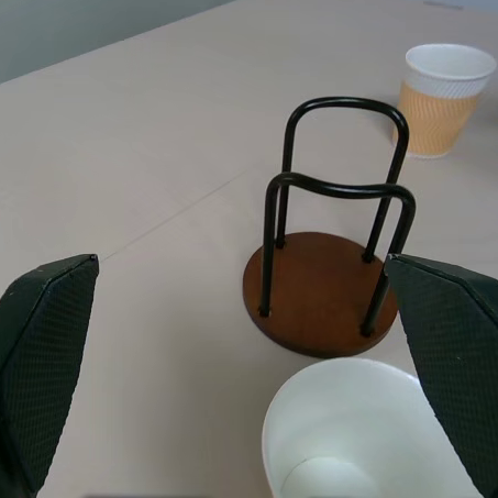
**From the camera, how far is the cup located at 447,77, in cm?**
34.3 centimeters.

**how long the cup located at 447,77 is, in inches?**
3.9 inches.

